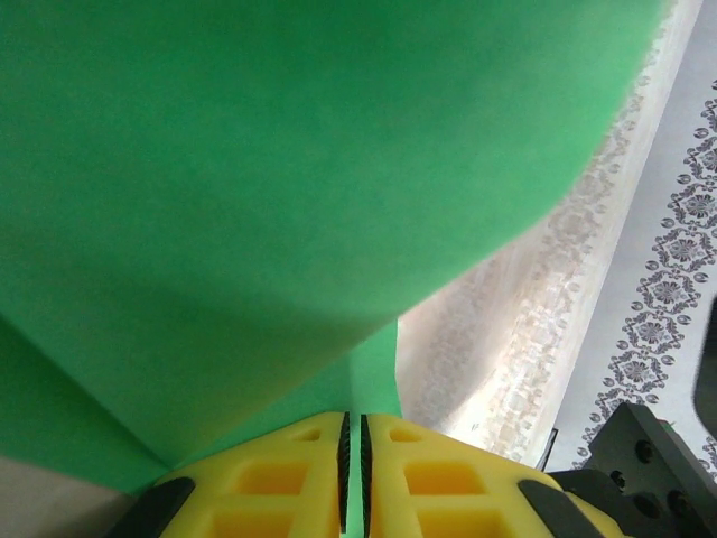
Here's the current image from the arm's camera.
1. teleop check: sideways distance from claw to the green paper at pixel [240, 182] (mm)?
left: 15
